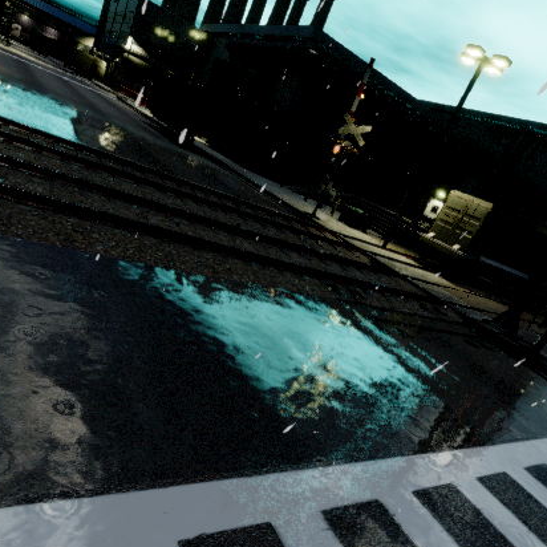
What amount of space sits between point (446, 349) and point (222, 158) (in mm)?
26496

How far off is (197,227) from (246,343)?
5.31 m

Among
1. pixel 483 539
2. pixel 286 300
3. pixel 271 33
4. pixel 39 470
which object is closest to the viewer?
pixel 39 470

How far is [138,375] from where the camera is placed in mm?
4396

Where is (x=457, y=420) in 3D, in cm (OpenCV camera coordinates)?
(297, 239, 684)

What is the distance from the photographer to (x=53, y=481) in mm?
2860

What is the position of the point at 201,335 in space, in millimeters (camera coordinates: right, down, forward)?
(-1009, 871, 5812)

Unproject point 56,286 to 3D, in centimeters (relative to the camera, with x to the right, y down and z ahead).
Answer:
(-280, 18, 538)

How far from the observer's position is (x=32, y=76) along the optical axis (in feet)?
109

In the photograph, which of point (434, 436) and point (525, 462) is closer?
point (434, 436)

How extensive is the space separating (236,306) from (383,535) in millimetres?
4372

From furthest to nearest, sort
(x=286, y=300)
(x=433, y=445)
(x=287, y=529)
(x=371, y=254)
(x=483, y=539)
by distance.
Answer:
1. (x=371, y=254)
2. (x=286, y=300)
3. (x=433, y=445)
4. (x=483, y=539)
5. (x=287, y=529)

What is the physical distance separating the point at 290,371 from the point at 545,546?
11.5 ft

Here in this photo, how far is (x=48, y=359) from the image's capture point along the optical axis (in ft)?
13.2

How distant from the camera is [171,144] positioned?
3001 centimetres

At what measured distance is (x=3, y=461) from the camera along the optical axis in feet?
9.31

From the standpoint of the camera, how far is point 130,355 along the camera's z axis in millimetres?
4667

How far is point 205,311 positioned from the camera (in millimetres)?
6604

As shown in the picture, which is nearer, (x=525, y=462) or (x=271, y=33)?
(x=525, y=462)

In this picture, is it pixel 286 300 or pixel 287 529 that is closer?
pixel 287 529

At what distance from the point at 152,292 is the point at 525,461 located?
20.6ft

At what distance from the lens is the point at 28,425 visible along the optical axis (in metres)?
3.21

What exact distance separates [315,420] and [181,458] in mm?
1977
